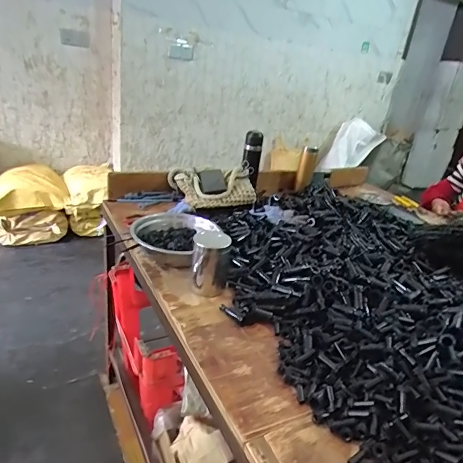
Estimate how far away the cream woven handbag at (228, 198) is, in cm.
125.5
